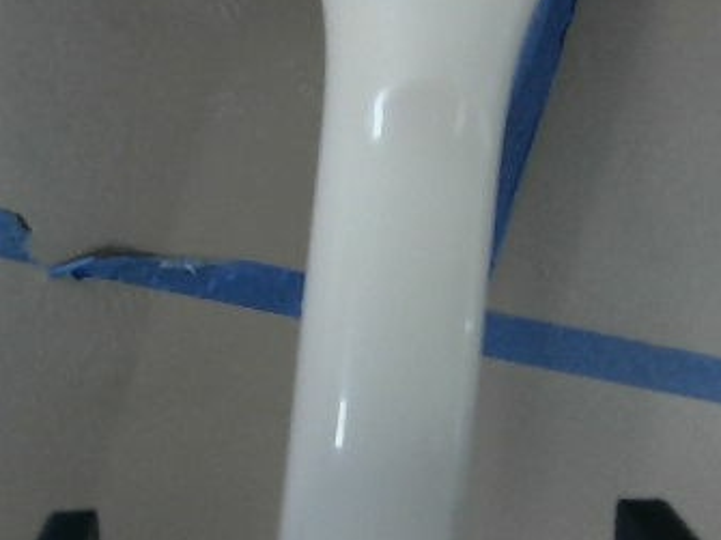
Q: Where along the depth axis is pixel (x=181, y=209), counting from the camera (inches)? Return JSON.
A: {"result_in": 7.3}
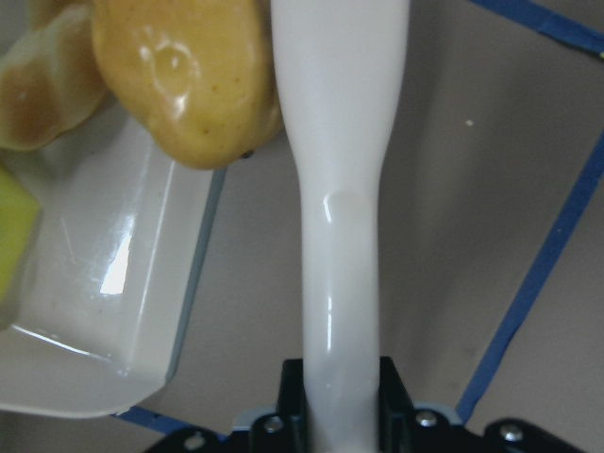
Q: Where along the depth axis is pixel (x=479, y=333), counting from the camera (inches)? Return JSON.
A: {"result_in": 8.2}
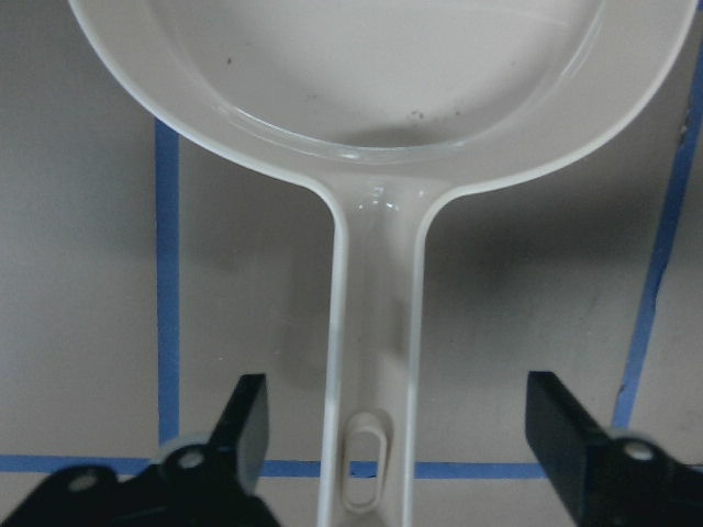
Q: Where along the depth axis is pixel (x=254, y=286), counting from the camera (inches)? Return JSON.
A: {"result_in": 9.4}
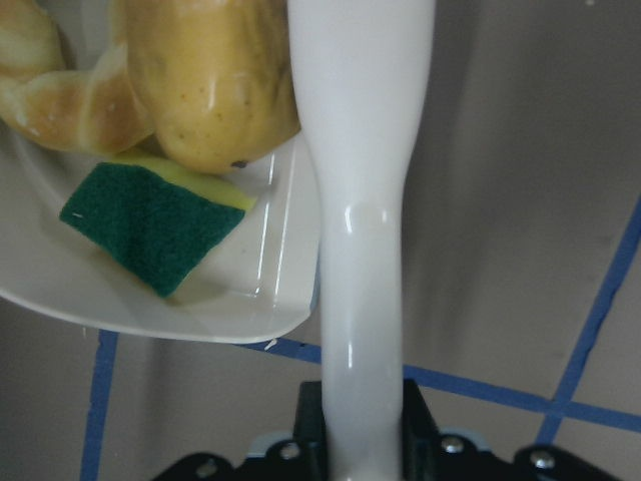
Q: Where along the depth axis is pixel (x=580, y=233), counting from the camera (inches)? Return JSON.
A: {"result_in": 8.7}
